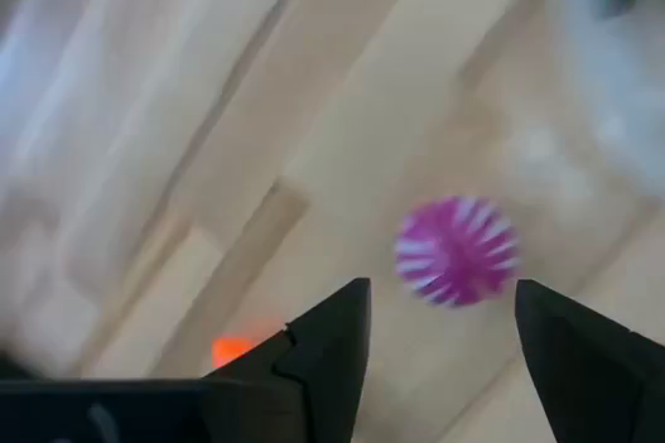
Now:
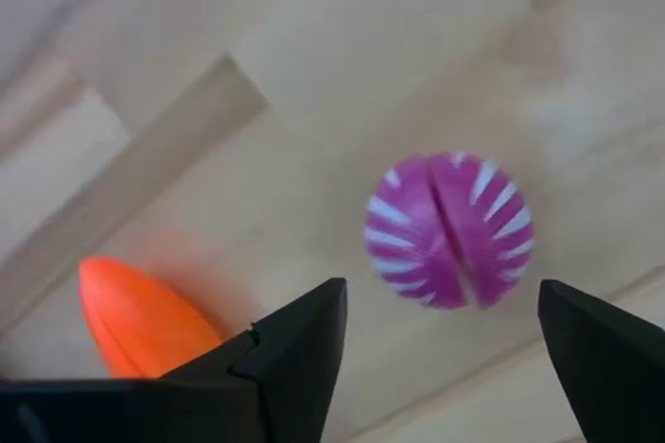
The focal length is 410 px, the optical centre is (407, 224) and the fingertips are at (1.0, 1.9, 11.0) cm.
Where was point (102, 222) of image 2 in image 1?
[217, 316]
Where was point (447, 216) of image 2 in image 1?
[451, 238]
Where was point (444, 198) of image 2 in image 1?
[446, 227]
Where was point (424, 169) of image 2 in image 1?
[430, 211]
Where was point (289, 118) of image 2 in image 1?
[326, 207]
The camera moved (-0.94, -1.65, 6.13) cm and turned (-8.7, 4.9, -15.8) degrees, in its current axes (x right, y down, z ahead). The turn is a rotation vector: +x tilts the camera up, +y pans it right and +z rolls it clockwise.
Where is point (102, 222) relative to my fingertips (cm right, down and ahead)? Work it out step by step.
Match in image 1: (217, 316)
Lens distortion: small
Without the rotation = (217, 316) rotated by (8.7, -4.9, 15.8) degrees = (165, 194)
Parallax in x = 165 - 102 = 63 px
Pixels from centre = 165 - 407 = -242 px
Depth = (focal length * move right - pixels from centre * move ahead) / parallax = (410 * (-0.94) - (-242) * 6.13) / 63 = (-385.4 - (-1483.46)) / 63 = 1098.06 / 63 = 17.4 cm
Right of the camera ≈ -13.1 cm
Down from the camera ≈ -0.1 cm
Offset = (right, down, depth) - fingertips = (-13.1, -0.1, 17.4) - (1.0, 1.9, 11.0) = (-14.1, -2.0, 6.4) cm
Would closing now pinch that exact spot? no
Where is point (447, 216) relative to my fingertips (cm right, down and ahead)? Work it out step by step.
Match in image 1: (451, 238)
Lens distortion: small
Without the rotation = (451, 238) rotated by (8.7, -4.9, 15.8) degrees = (419, 183)
Parallax in y = 183 - 216 = -33 px
Pixels from centre = 183 - 224 = -41 px
Depth = (focal length * move down - pixels from centre * move ahead) / parallax = (410 * (-1.65) - (-41) * 6.13) / (-33) = (-676.5 - (-251.33)) / (-33) = -425.17 / (-33) = 12.9 cm
Right of the camera = (x - centre x) * depth / focal length = (447 - 407) * 12.9 / 410 = 1.3 cm
Down from the camera = (y - centre y) * depth / focal length = (216 - 224) * 12.9 / 410 = -0.3 cm
Offset = (right, down, depth) - fingertips = (1.3, -0.3, 12.9) - (1.0, 1.9, 11.0) = (0.3, -2.2, 1.9) cm
Would closing now pinch that exact spot? no
